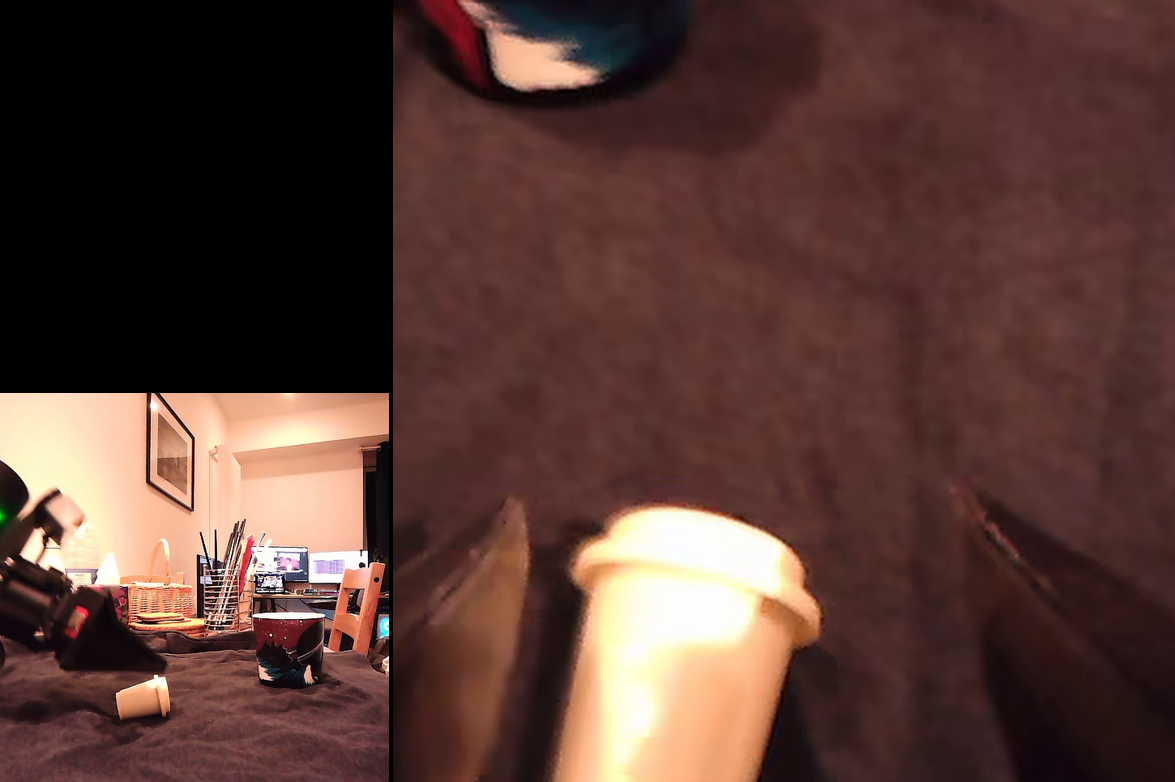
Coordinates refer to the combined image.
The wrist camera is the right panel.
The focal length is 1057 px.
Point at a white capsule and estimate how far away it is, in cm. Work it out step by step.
Position in the image: (669, 687)
Opposite edges: (572, 673), (779, 694)
Apparent size = √((779 - 572)² + (694 - 673)²) = 208 px
True size ≈ 2.9 cm
Depth = focal length · true size / apparent size = 1057 · 2.9 / 208 = 14.7 cm
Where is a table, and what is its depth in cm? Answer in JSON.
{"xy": [1063, 264], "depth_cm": 22.9}
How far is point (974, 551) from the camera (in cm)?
11.9
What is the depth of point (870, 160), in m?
0.247
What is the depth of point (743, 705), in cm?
14.4
